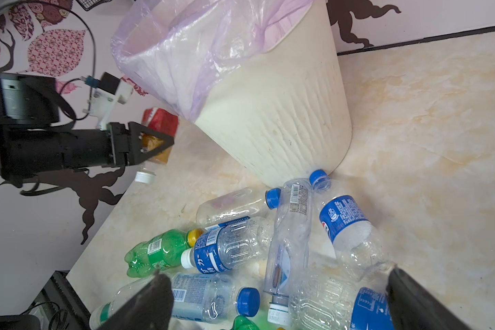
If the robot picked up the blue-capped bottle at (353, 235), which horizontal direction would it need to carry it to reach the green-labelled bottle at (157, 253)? Left.
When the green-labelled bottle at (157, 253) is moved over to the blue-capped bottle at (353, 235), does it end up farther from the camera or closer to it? Closer.
